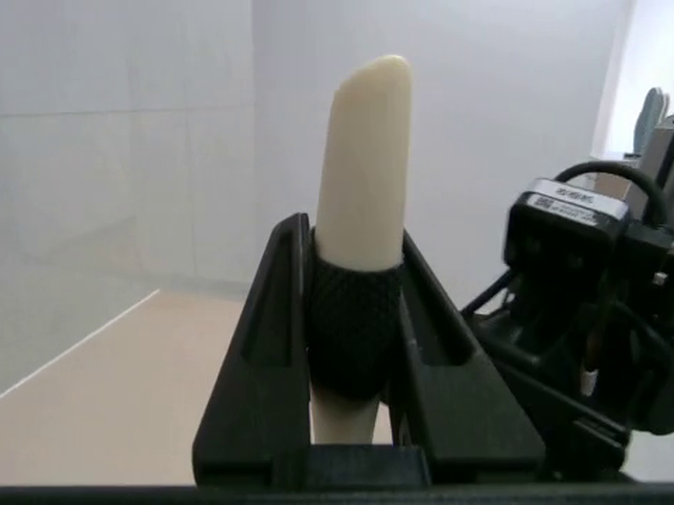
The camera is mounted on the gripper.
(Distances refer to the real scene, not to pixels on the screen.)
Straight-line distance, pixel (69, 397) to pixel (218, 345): 0.271 m.
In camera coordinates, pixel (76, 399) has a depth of 0.698 m.
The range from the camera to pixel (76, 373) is 0.763 m.
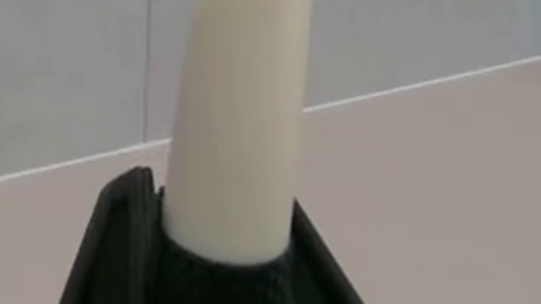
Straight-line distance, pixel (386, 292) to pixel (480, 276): 0.098 m.
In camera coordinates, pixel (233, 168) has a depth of 0.077 m.
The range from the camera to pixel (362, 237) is 0.631 m.
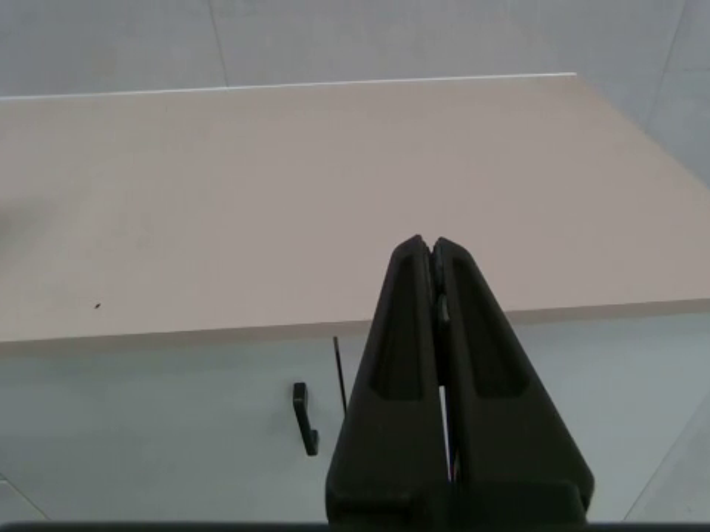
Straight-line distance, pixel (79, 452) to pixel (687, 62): 1.160 m.
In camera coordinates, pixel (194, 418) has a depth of 0.502 m.
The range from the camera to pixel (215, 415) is 0.498 m.
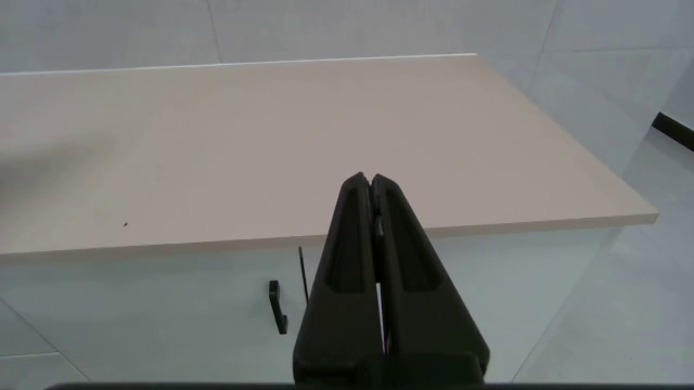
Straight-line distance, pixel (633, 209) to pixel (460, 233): 0.219 m.
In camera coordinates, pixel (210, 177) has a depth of 0.480 m.
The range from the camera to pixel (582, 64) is 0.959 m.
